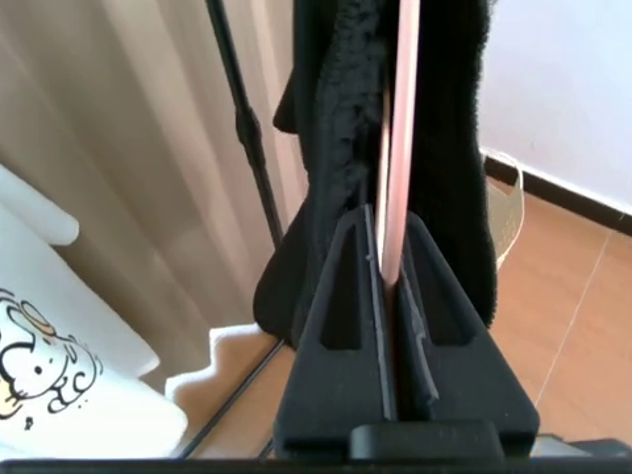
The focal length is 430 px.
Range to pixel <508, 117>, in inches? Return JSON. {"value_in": 54.0}
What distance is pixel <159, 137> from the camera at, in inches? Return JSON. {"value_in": 29.6}
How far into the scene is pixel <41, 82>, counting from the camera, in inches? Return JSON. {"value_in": 24.4}
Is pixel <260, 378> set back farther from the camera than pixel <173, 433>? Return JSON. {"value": true}
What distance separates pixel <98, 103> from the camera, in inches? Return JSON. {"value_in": 26.4}
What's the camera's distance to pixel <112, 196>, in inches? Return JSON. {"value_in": 31.8}
